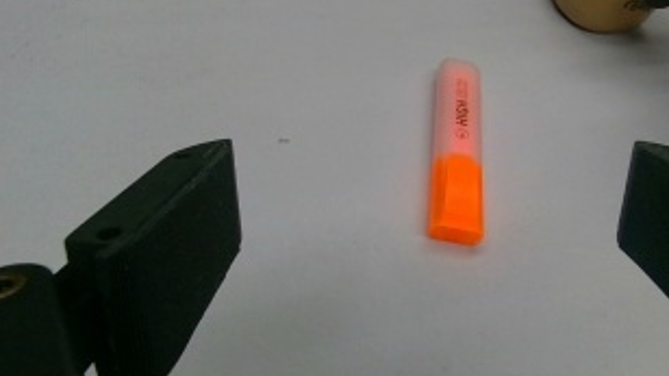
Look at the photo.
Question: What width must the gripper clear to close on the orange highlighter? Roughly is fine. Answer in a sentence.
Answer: I'd estimate 24 millimetres.

